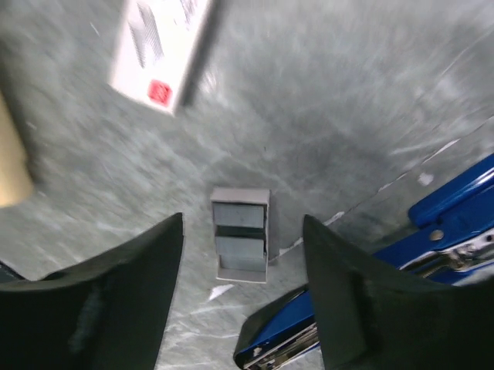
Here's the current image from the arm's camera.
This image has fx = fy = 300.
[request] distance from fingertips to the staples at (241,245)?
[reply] 2.0cm
